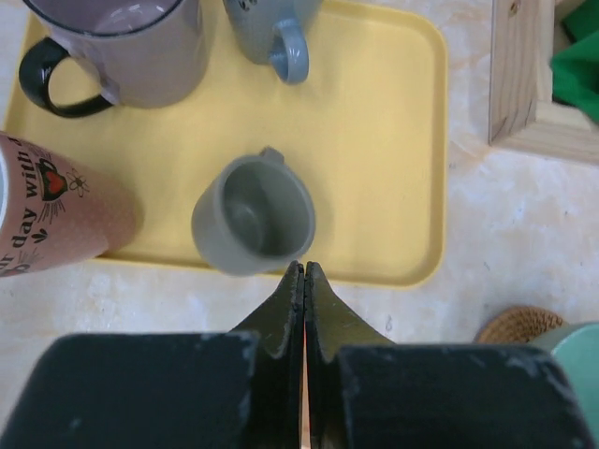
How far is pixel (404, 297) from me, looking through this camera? 268 mm
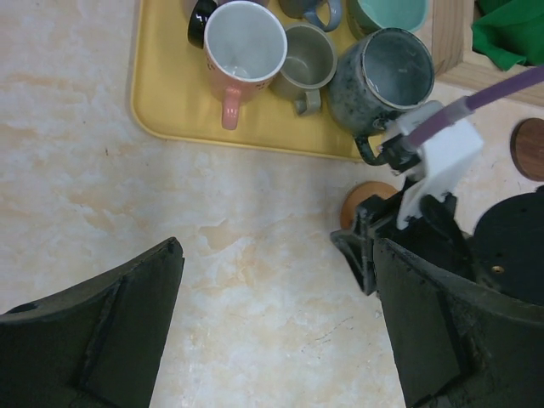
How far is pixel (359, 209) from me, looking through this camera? 246 mm
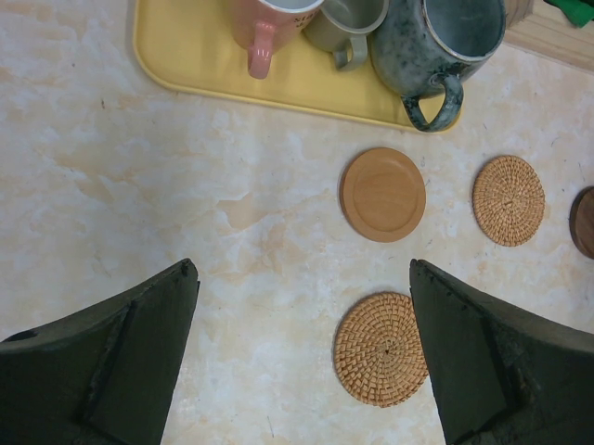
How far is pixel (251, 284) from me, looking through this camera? 308 mm
